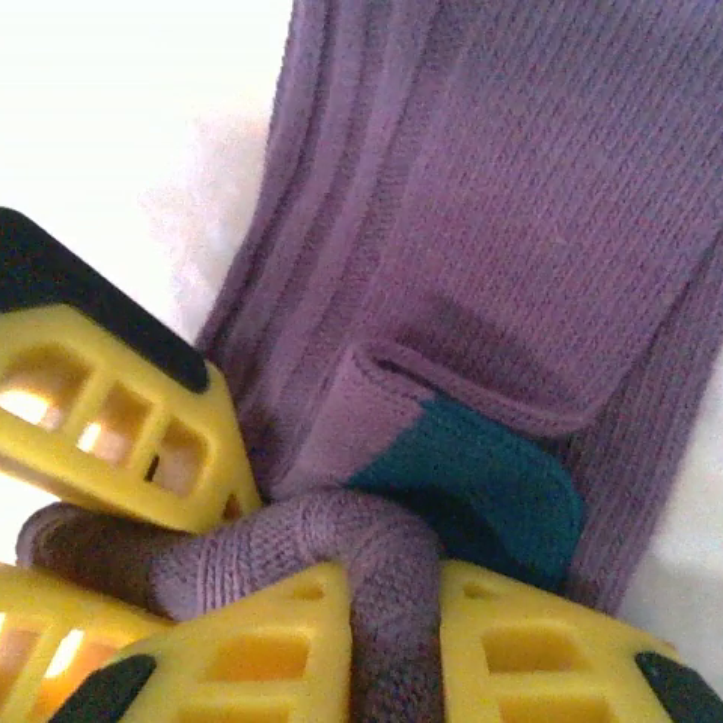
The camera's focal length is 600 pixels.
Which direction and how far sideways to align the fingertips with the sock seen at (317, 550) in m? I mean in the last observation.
left by 0.011 m
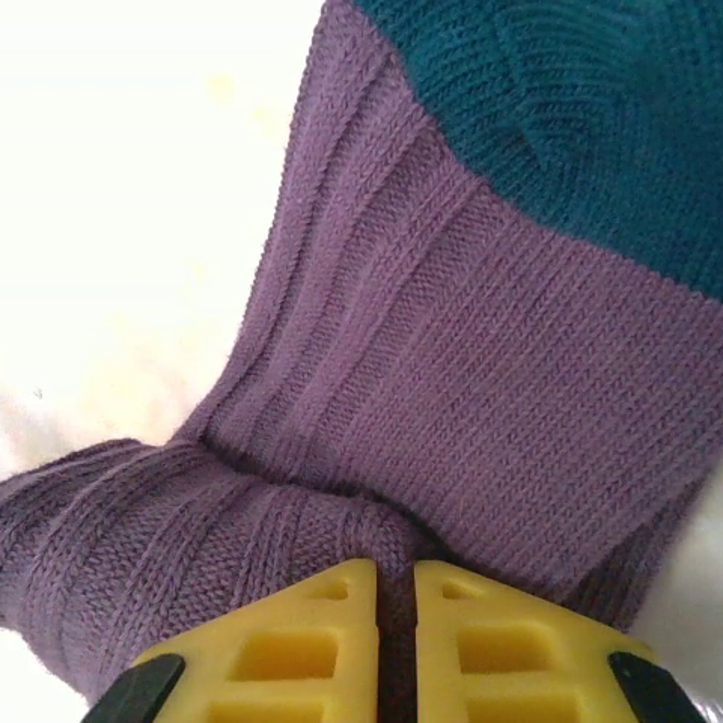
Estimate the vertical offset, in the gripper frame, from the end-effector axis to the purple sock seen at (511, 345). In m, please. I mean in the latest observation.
up by 0.040 m
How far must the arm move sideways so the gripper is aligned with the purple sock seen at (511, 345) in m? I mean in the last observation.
right by 0.016 m
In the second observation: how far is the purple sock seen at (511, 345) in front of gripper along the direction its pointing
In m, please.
0.006 m
